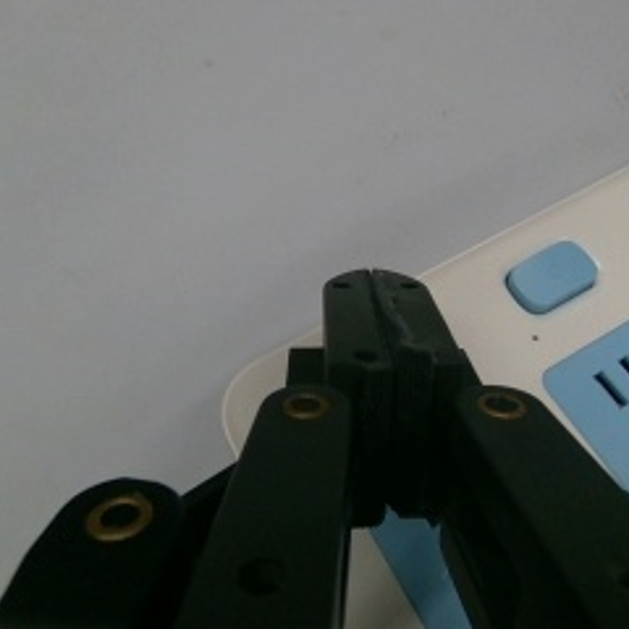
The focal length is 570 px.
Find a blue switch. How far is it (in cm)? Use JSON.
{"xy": [551, 276], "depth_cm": 11.8}
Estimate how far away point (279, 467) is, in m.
0.062
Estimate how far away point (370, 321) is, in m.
0.092
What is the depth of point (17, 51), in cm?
20.8
